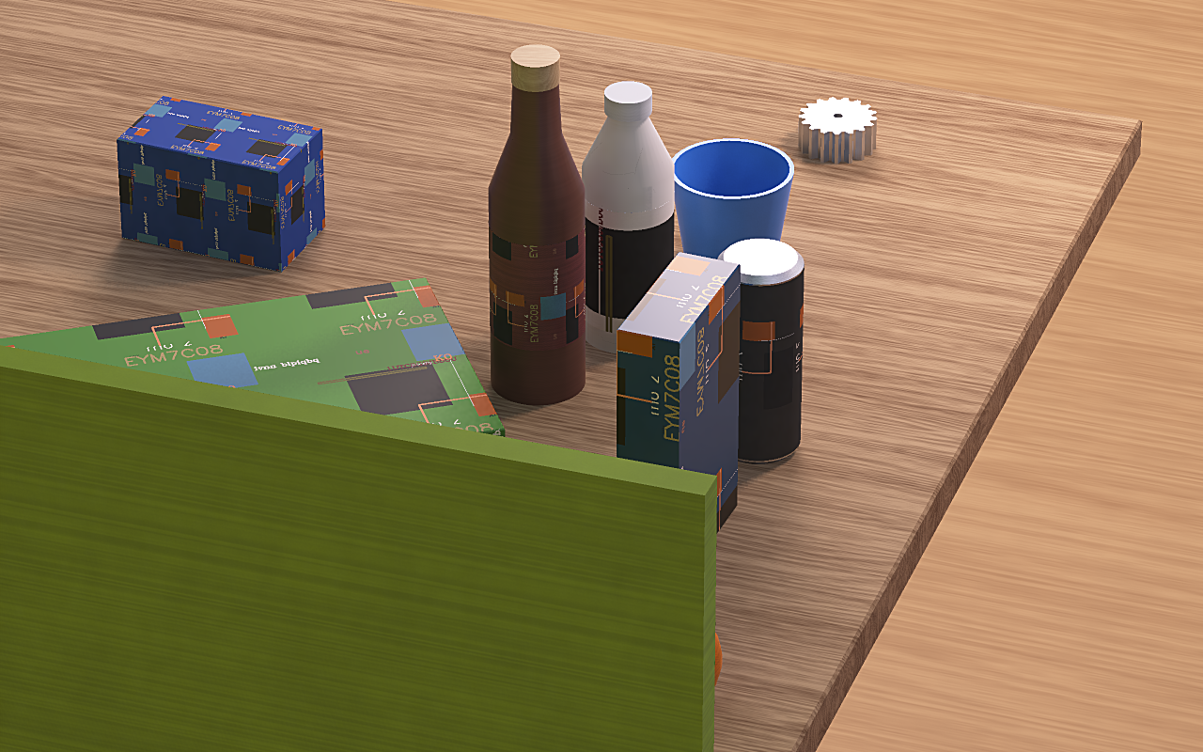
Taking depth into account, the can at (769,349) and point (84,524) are 55 cm apart.
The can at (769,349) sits 323 cm from the camera.
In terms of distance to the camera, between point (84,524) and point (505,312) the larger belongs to point (505,312).
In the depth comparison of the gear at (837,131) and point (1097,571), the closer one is the gear at (837,131).
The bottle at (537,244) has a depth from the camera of 327 cm.
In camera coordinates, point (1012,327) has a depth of 342 cm.
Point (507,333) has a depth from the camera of 331 cm.
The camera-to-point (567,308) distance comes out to 330 cm.
